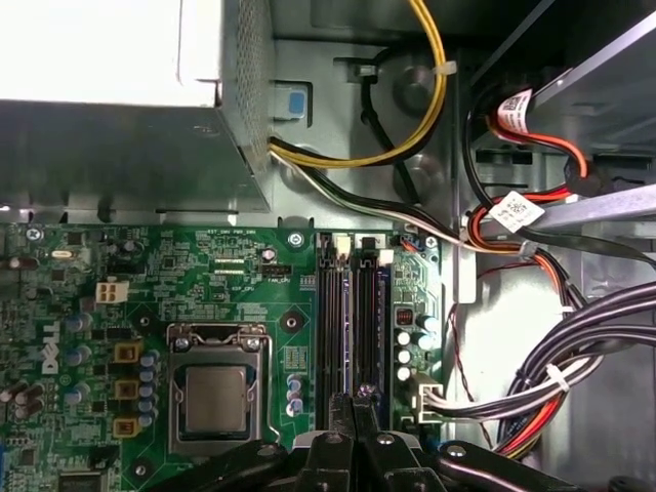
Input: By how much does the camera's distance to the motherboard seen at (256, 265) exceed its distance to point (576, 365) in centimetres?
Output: 4.5 cm.
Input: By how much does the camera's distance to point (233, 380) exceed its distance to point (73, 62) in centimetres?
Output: 13.3 cm.
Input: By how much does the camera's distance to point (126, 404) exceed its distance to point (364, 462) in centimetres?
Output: 10.5 cm.
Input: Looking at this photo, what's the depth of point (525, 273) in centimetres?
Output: 24.1 cm.
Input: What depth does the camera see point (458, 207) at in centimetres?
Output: 23.1 cm.
